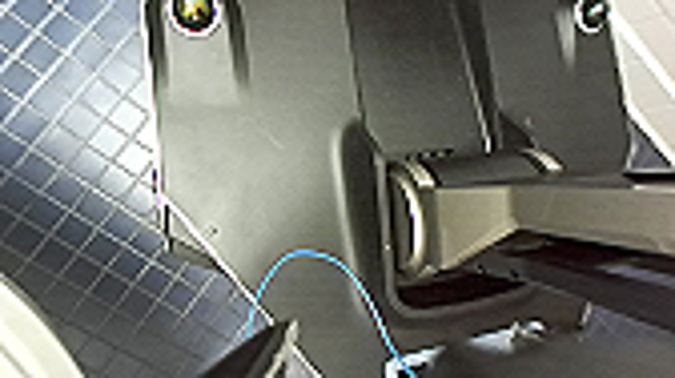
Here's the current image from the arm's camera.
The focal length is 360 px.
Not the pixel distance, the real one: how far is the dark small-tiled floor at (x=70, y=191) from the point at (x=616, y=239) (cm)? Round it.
about 73cm
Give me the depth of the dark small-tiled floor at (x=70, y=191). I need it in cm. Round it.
about 61cm
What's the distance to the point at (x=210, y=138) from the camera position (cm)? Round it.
about 38cm
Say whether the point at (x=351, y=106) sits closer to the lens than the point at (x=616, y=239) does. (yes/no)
no
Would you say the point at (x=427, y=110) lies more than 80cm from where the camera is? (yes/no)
no
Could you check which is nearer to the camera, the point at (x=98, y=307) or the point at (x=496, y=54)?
the point at (x=496, y=54)
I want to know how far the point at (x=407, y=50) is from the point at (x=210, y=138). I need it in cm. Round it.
about 29cm
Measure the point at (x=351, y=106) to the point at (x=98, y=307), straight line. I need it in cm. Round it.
about 57cm
